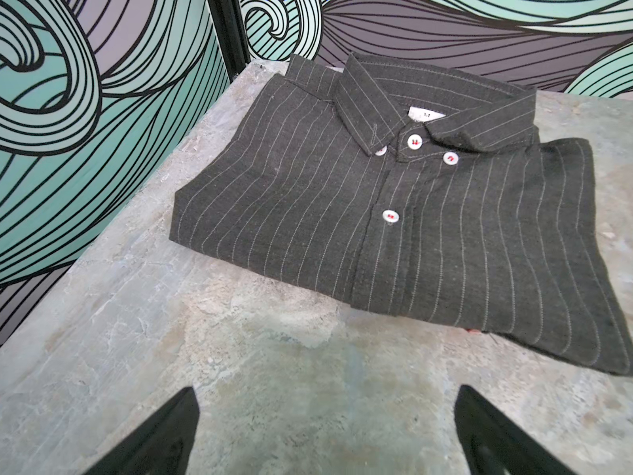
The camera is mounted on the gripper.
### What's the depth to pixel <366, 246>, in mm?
162 millimeters

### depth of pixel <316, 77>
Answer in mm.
279 millimeters

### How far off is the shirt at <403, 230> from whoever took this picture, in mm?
171 millimeters

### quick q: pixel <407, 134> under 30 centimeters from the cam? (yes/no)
yes

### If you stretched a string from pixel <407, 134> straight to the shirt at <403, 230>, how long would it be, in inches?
3.5 inches

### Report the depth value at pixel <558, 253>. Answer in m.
0.151 meters

